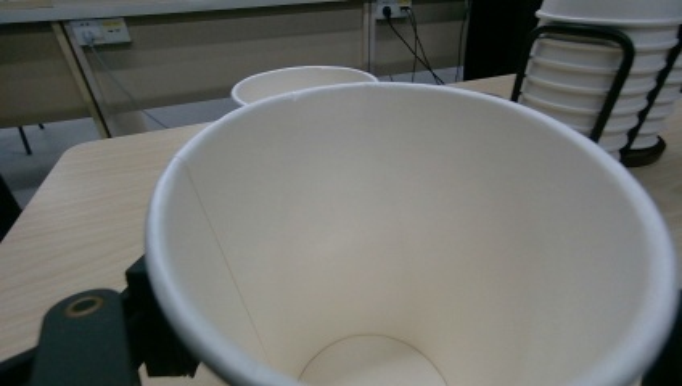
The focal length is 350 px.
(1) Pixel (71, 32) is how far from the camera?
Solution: 128.5 cm
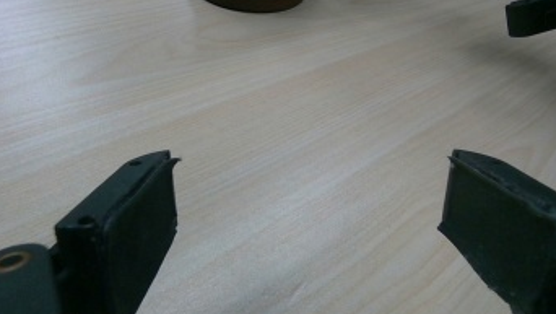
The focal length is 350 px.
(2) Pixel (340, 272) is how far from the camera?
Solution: 14.4 cm
